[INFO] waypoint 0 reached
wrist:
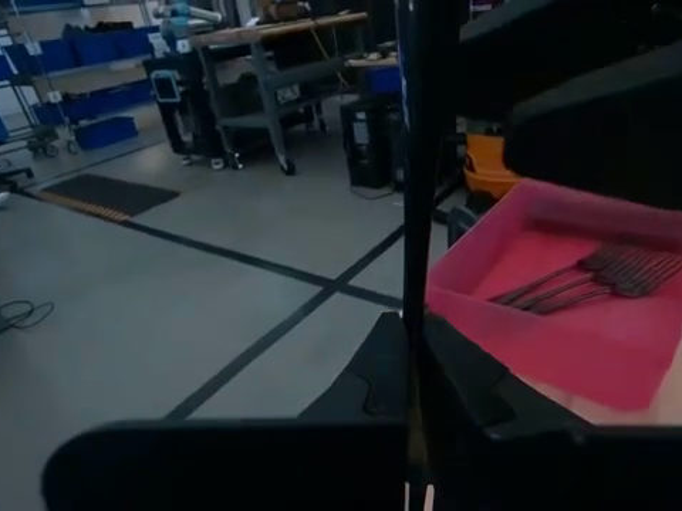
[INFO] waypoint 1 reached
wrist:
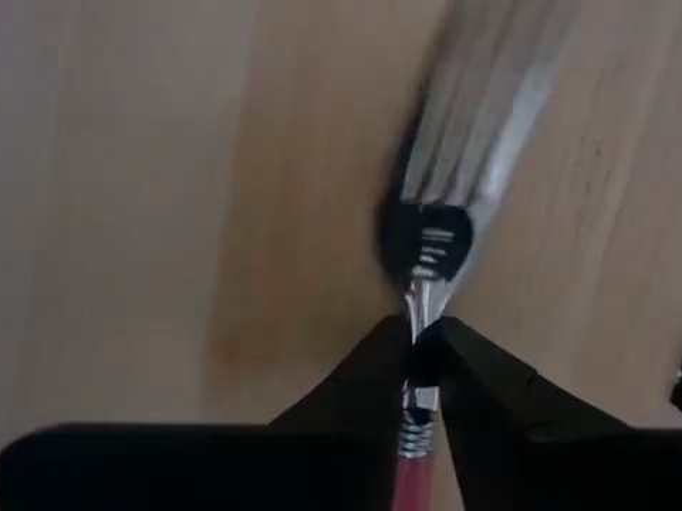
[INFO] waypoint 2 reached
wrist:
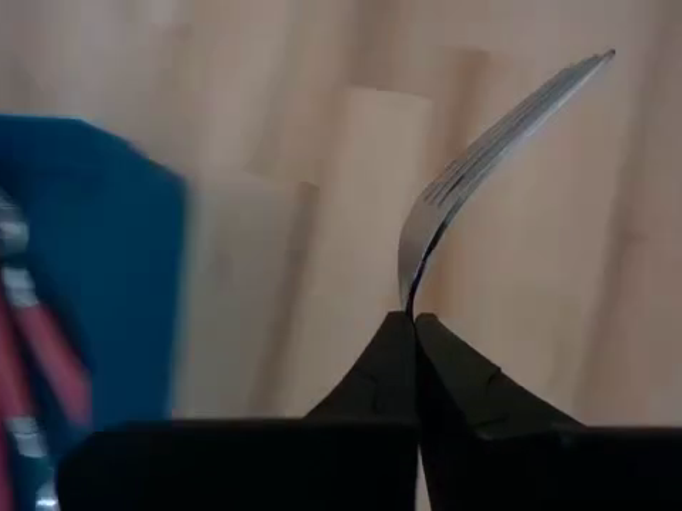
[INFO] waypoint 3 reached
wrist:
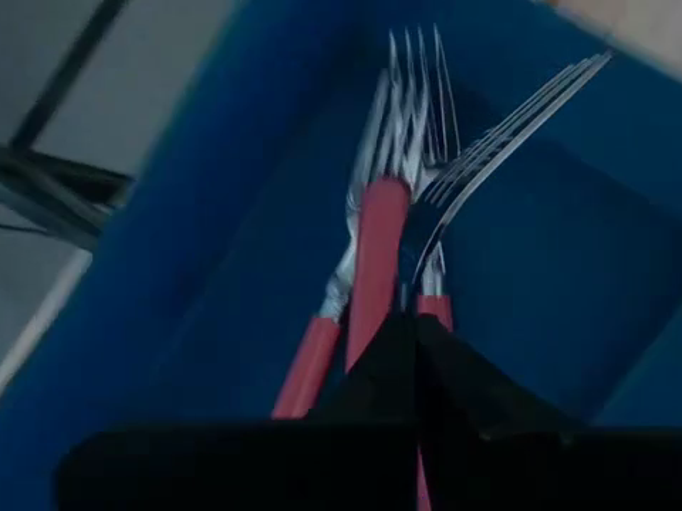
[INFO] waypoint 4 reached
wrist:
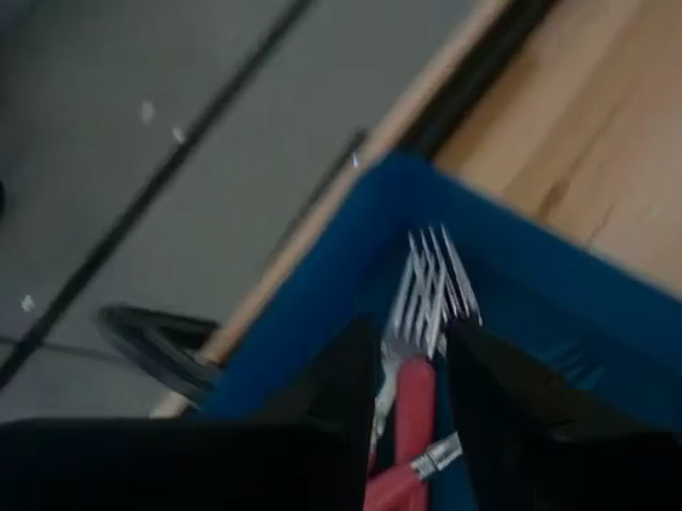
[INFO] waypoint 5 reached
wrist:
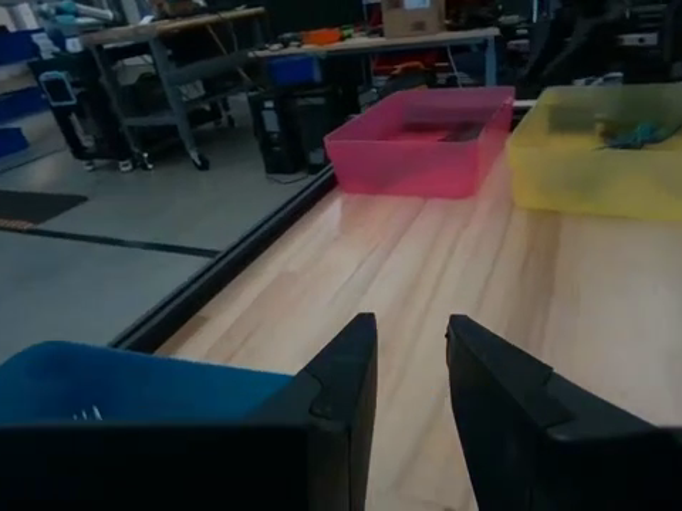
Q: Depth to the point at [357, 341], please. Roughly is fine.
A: The point at [357, 341] sits about 3 inches away.
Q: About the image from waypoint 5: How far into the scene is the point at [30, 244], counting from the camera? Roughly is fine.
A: Its depth is about 111 inches.
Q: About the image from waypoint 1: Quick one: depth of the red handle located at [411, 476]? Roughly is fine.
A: Estimated at 4 inches.
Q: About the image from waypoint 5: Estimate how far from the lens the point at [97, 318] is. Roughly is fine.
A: I'd estimate 79 inches.
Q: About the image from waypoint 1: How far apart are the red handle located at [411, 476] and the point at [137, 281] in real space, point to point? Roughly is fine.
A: About 3 inches, straight-line.
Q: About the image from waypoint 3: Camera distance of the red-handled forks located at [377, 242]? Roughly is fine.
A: The depth is 7 inches.
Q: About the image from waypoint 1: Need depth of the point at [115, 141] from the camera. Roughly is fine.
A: It's 3 inches away.
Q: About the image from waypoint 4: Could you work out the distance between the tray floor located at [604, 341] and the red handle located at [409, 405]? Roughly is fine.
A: Somewhere around 4 inches.
